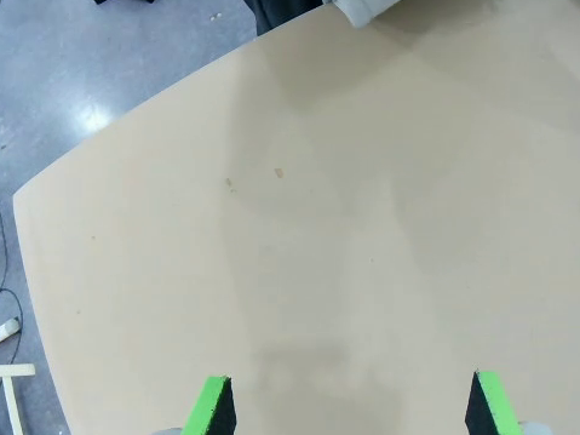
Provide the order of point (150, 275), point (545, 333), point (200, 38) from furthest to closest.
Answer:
point (200, 38), point (150, 275), point (545, 333)

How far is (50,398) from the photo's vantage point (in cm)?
141.3

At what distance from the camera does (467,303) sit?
1.290 ft

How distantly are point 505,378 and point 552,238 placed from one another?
14.7 cm

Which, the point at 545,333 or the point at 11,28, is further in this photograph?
the point at 11,28

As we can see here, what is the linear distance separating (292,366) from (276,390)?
30mm

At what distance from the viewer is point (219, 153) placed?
49.7cm

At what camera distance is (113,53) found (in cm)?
176.9

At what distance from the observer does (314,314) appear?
425 millimetres

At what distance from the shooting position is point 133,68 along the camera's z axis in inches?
67.48

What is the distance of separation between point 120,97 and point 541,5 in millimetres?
1615

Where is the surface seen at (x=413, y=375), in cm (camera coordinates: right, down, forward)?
(11.9, 14.8, 38.7)

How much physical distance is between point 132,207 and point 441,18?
17.42 inches

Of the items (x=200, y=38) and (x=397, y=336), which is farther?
(x=200, y=38)

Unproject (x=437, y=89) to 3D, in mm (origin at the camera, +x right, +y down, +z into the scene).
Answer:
(165, -144, 457)

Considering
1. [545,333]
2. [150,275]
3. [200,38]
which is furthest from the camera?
[200,38]

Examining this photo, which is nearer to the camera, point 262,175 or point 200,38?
point 262,175

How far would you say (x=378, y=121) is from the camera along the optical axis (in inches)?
18.20

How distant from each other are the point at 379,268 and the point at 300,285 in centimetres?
8.0

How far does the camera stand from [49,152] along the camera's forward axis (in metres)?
1.71

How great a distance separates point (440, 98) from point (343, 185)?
0.15 metres

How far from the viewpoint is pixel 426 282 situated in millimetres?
408

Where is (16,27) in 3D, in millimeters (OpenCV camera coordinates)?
(-1590, -1147, 2055)
